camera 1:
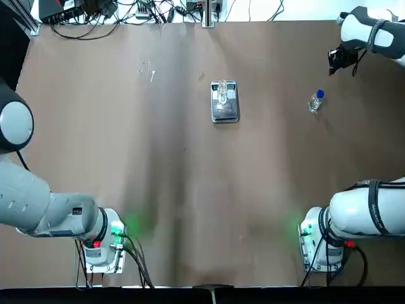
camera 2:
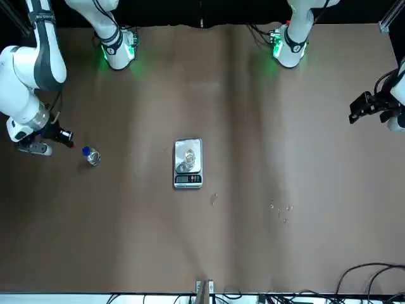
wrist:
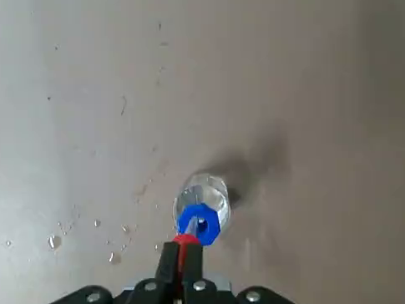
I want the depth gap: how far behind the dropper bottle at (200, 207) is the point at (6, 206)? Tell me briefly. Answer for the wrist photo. 0.108 m, approximately.
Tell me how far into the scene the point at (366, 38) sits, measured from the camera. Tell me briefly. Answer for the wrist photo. 0.347 m or so.
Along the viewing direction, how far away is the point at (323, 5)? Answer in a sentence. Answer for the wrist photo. That's 0.343 m.
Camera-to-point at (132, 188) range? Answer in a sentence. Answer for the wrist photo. It's roughly 0.373 m from the lens.
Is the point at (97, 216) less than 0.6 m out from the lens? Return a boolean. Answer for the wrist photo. True
